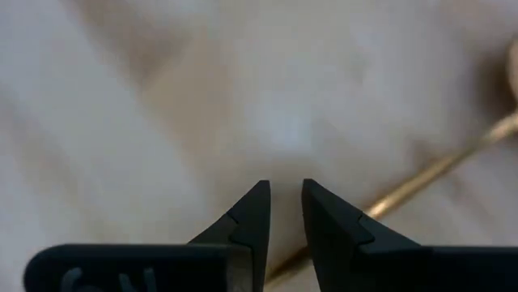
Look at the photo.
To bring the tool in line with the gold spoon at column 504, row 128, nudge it right.
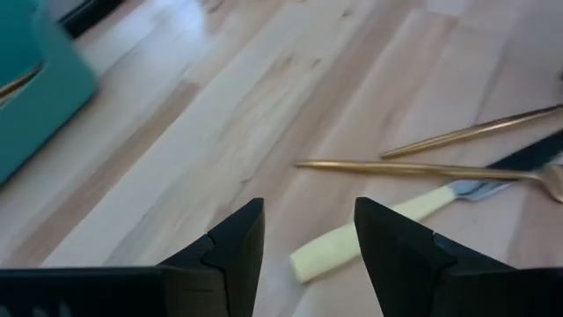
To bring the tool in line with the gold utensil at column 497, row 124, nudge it right.
